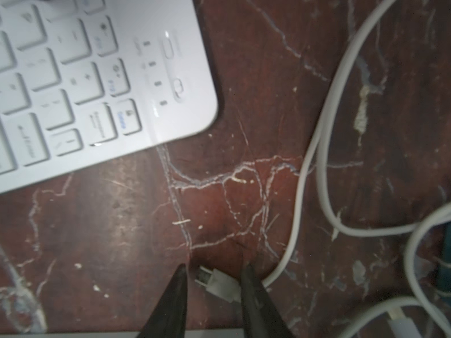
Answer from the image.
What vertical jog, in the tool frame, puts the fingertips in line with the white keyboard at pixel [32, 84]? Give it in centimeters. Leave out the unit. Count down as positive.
-7.9

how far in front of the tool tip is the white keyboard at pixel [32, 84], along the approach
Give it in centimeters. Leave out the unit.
2.9

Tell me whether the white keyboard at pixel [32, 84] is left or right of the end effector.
left

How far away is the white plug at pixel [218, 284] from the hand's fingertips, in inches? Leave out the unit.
0.4

